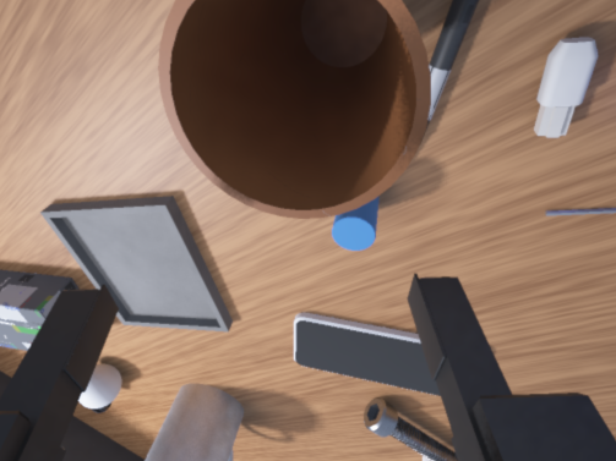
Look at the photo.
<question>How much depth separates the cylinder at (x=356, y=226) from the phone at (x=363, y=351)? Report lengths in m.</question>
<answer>0.118 m</answer>
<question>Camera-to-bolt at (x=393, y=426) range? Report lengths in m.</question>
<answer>0.356 m</answer>
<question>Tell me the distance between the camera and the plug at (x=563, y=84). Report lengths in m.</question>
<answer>0.163 m</answer>
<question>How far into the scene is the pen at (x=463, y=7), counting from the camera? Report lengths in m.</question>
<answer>0.153 m</answer>
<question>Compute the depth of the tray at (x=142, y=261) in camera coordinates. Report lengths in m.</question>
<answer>0.312 m</answer>
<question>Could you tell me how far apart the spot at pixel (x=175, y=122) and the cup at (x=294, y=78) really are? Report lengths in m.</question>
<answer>0.078 m</answer>
